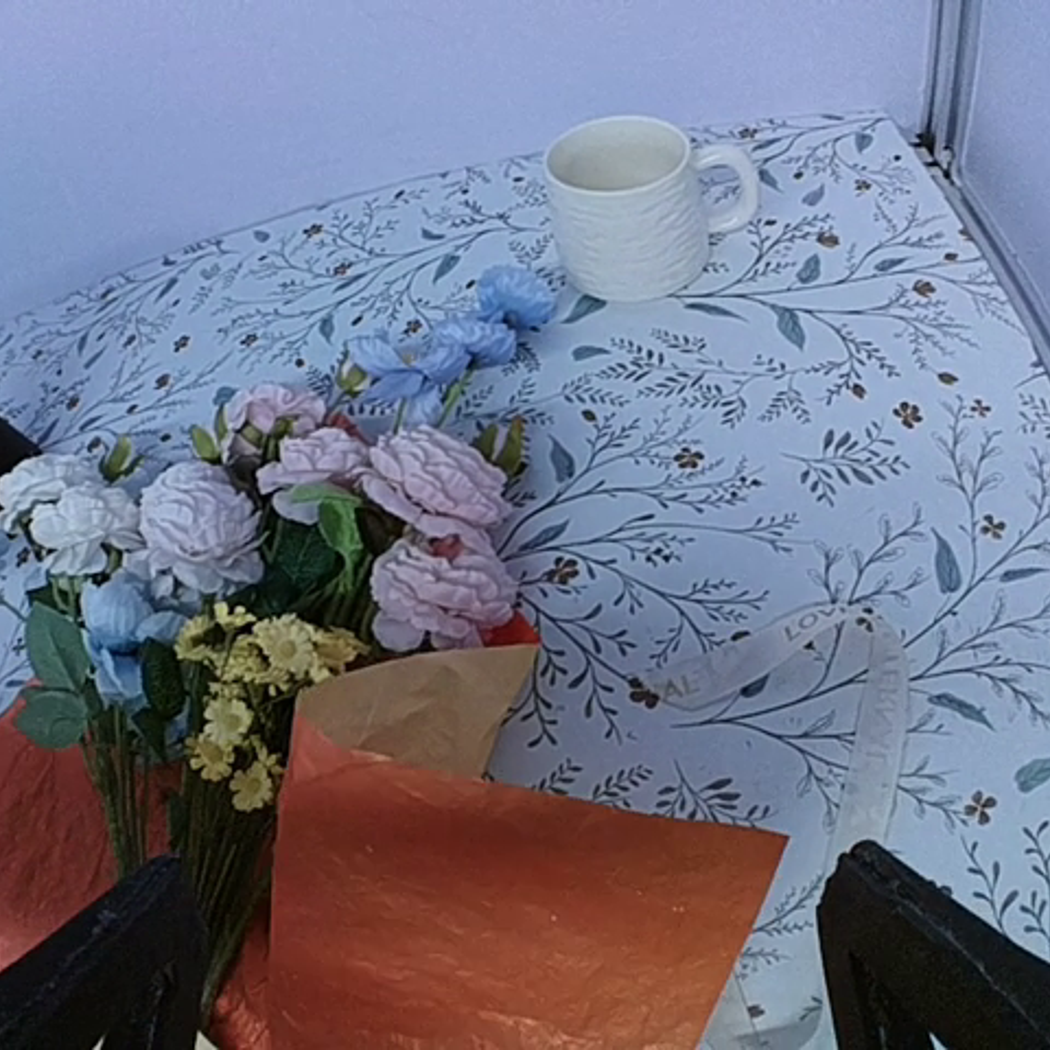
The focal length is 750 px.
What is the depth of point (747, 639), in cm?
32.9
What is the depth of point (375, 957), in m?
0.223
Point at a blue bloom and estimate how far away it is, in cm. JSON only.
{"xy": [515, 296], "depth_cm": 43.2}
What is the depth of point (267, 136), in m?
0.544
